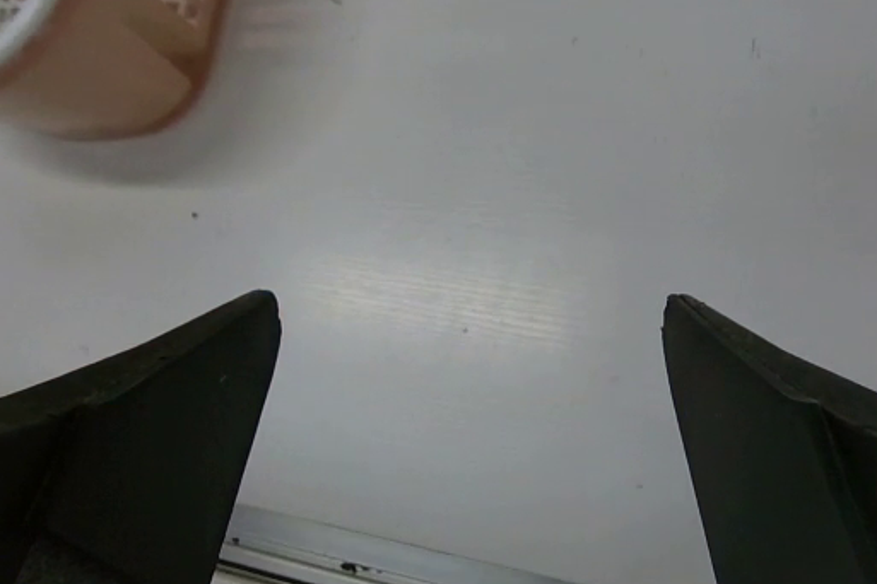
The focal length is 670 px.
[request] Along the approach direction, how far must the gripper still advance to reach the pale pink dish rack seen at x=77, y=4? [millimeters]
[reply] The remaining forward travel before the fingers are even with the pale pink dish rack seen at x=77, y=4 is 266 mm.
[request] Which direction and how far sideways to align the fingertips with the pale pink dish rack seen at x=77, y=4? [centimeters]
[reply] To line the gripper up with the pale pink dish rack seen at x=77, y=4, it needs to move 24.0 cm left.
